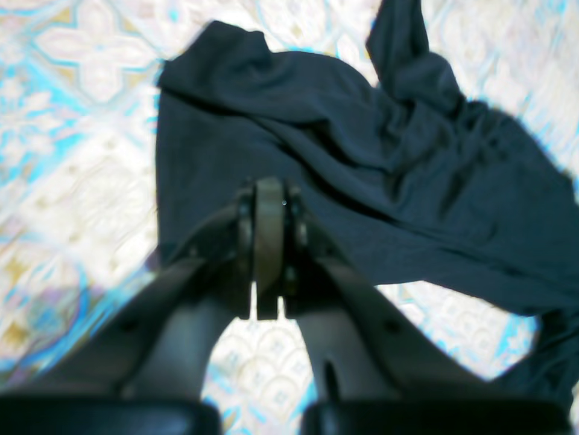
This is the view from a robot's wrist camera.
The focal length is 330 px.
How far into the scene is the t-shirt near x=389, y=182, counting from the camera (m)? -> 0.35m or so.
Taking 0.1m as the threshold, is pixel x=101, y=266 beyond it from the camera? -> yes
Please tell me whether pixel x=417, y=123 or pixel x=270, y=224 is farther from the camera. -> I'd go with pixel x=417, y=123.
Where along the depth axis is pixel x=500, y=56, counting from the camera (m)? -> I'd say 0.45m.
